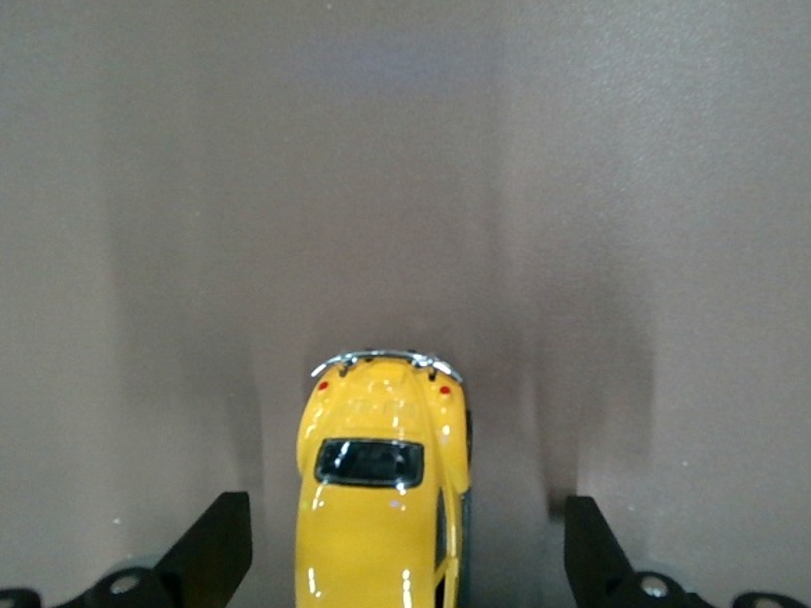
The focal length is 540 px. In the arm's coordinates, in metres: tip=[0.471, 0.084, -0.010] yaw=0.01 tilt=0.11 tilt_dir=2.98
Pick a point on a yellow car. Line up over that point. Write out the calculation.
Yellow car: at (384, 436)
Spot straight below the gripper: (413, 508)
Gap right in the image ≈ -0.002 m
Gap up in the image ≈ 0.033 m
Image right, in the arm's axes = (cos(yaw), sin(yaw)) = (cos(0.01), sin(0.01)) = (1.000, 0.010)
Image up, in the arm's axes = (-sin(yaw), cos(yaw)) = (-0.010, 1.000)
Move = gap right * image right + gap up * image up = -0.002 * (1.000, 0.010) + 0.033 * (-0.010, 1.000) = (-0.002, 0.033) m
New position = tip + move = (0.471, 0.084) + (-0.002, 0.033) = (0.469, 0.117) m
Length of the move = sqrt((-0.002)^2 + 0.033^2) = 0.033 m
Already lined up (within 0.02 m)? 0.033 >= 0.02, so no
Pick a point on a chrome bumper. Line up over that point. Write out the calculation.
Chrome bumper: at (348, 359)
Spot straight below the gripper: (413, 508)
Gap right in the image ≈ -0.017 m
Gap up in the image ≈ 0.048 m
Image right, in the arm's axes = (cos(yaw), sin(yaw)) = (cos(0.01), sin(0.01)) = (1.000, 0.010)
Image up, in the arm's axes = (-sin(yaw), cos(yaw)) = (-0.010, 1.000)
Move = gap right * image right + gap up * image up = -0.017 * (1.000, 0.010) + 0.048 * (-0.010, 1.000) = (-0.017, 0.048) m
New position = tip + move = (0.471, 0.084) + (-0.017, 0.048) = (0.454, 0.132) m
Length of the move = sqrt((-0.017)^2 + 0.048^2) = 0.051 m
Already lined up (within 0.02 m)? 0.051 >= 0.02, so no
